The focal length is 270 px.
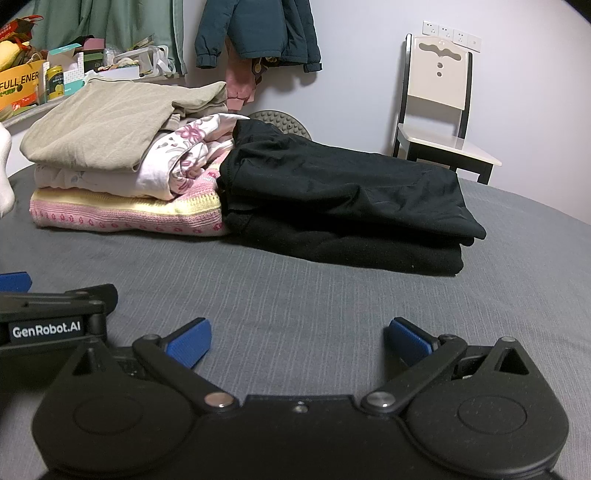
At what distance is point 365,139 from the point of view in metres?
1.37

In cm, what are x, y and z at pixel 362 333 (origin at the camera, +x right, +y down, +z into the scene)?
(3.5, 4.4, 14.6)

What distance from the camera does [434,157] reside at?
906 millimetres

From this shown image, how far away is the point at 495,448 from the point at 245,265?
0.569ft

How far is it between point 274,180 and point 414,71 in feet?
4.36

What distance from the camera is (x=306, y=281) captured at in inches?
6.94

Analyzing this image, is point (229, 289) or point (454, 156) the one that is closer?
point (229, 289)

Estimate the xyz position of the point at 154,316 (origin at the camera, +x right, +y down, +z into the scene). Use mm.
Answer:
(-85, 37, 144)

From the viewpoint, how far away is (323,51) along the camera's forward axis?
1.12 metres

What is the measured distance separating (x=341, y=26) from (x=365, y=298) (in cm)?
145.6

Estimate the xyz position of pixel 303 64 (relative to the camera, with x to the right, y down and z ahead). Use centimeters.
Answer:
(2.5, -92.7, 111.6)

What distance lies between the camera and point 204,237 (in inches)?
8.27

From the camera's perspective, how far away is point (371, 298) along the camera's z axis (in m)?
0.17

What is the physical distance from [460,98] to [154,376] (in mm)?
1536

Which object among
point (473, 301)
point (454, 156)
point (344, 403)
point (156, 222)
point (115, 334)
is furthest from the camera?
point (454, 156)

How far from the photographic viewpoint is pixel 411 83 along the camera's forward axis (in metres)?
1.06

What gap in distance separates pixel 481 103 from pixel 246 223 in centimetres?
157.2

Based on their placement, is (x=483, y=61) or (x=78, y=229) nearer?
(x=78, y=229)

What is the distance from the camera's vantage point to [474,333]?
0.470ft

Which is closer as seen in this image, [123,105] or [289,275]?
[289,275]

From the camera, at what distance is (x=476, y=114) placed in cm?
112.0

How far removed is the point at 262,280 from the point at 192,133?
0.13m

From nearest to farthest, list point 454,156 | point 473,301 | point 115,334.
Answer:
point 115,334 < point 473,301 < point 454,156
